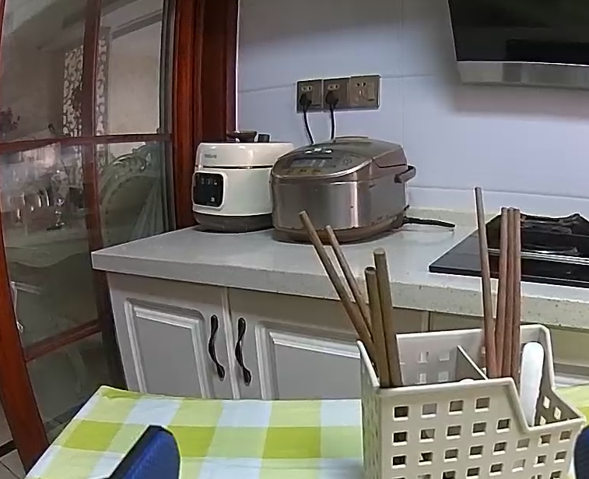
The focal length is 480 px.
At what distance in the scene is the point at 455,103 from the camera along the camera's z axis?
1.16 meters

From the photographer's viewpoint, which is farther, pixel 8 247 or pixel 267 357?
pixel 8 247

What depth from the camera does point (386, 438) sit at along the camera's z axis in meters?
0.26

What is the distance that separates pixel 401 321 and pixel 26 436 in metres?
0.96

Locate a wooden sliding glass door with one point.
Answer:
[68,134]

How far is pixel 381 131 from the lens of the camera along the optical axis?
1.27 meters

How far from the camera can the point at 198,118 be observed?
4.939 ft

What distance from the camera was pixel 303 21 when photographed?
134.7 cm

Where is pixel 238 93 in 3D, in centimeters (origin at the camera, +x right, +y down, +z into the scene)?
(-19.0, -47.1, 150.0)

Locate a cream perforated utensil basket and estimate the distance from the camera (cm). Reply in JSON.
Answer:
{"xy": [465, 469], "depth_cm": 26.4}

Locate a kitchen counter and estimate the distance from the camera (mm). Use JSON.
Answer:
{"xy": [302, 258], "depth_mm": 874}

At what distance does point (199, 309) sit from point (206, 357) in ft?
0.33

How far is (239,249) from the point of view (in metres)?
0.99

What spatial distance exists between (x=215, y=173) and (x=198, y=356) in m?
0.45

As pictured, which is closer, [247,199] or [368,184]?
[368,184]

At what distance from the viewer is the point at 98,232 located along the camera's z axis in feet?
4.17

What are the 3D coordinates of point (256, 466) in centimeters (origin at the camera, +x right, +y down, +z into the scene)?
(-4.1, 20.7, 41.0)

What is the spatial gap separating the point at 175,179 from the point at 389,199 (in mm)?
747

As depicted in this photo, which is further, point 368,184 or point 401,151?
point 401,151

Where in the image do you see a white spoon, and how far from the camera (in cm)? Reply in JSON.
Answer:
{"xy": [533, 375], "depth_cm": 31.0}

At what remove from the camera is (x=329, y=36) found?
51.64 inches
